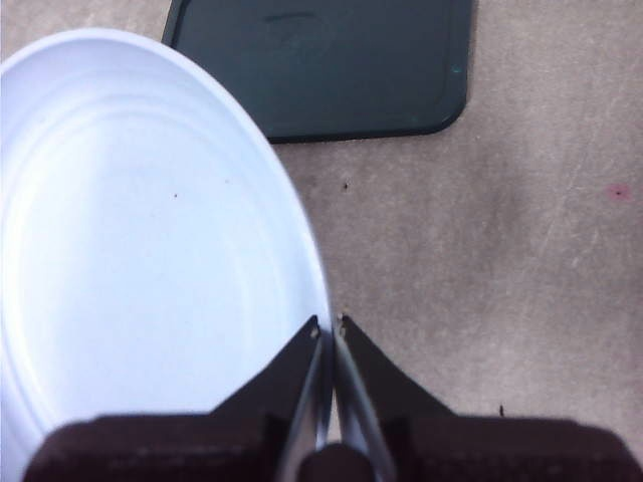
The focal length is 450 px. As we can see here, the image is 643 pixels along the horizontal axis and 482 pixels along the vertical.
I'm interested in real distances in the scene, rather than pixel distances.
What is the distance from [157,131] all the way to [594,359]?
0.23m

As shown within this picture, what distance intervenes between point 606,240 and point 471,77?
132mm

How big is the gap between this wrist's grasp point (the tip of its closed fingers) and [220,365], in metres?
0.07

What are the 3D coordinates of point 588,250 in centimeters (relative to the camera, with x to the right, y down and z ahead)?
(14.1, 0.6, 24.8)

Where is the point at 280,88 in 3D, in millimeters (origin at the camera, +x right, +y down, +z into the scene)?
(-37, -116, 349)

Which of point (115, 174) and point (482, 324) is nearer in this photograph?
point (115, 174)

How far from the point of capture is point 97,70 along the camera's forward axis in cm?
16.5

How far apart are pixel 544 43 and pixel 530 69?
0.02 meters

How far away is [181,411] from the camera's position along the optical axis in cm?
17.7

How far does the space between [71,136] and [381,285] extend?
0.18 metres

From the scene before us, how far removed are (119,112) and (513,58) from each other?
0.793ft

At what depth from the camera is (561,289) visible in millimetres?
248

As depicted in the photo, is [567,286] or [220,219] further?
[567,286]

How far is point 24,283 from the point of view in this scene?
201mm

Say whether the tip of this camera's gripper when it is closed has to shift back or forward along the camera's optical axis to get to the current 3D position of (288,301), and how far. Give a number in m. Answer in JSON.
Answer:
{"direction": "forward", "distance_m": 0.031}

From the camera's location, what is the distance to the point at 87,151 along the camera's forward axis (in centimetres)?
18.5

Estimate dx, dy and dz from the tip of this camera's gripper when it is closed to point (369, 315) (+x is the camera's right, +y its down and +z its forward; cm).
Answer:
(2.4, 1.8, 16.1)

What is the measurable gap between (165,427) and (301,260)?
0.307ft

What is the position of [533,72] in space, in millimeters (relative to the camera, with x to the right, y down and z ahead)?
(128, -105, 286)

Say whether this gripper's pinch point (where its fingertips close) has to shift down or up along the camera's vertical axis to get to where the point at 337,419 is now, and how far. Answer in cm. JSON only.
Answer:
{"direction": "down", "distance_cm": 5.7}

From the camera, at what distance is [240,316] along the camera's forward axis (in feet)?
0.55

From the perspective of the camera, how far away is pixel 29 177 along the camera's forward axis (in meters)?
0.20

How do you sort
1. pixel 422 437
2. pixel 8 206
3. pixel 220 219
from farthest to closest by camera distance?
pixel 8 206 > pixel 220 219 > pixel 422 437

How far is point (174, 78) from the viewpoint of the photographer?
155 mm

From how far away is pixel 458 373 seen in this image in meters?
0.26

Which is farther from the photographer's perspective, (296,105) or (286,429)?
(296,105)

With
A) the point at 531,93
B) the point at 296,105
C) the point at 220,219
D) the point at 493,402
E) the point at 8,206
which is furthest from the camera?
the point at 296,105
